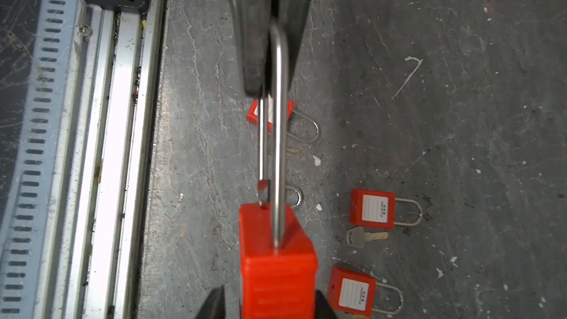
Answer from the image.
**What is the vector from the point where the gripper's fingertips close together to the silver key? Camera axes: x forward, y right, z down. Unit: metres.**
0.212, 0.113, 0.041

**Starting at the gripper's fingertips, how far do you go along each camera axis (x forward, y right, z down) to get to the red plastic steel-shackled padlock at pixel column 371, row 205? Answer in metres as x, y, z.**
0.199, 0.122, 0.004

